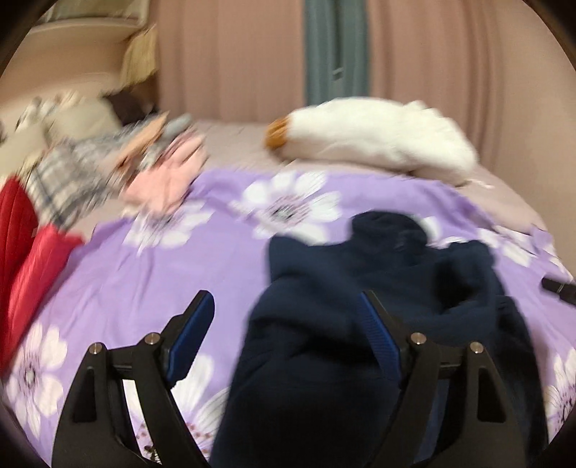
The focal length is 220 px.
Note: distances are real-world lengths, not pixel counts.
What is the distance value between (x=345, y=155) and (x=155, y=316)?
0.525 meters

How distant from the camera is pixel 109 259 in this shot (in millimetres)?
354

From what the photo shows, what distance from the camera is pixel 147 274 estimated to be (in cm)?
32.4

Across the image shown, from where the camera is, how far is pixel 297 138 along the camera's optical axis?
530 mm

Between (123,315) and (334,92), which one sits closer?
(123,315)

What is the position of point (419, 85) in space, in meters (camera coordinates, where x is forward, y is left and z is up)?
(0.854, -0.726, 0.835)

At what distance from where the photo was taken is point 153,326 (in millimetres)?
243

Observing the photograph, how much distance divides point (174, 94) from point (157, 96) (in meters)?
0.152

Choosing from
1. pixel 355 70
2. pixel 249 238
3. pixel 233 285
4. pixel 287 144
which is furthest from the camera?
pixel 355 70

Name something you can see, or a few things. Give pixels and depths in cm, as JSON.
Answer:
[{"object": "purple floral bedspread", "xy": [151, 273], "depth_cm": 32.9}, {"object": "navy sweater", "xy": [324, 300], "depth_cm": 18.2}]

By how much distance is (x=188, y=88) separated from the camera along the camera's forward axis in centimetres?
107.8

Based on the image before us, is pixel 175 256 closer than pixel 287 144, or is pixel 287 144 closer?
pixel 175 256

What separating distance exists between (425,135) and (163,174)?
2.207 ft

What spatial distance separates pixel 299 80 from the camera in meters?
1.001

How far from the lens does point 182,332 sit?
0.238ft

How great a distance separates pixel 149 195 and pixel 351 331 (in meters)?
0.536

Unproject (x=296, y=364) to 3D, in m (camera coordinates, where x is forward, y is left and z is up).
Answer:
(0.188, -0.007, -0.123)

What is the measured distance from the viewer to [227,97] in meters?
1.111
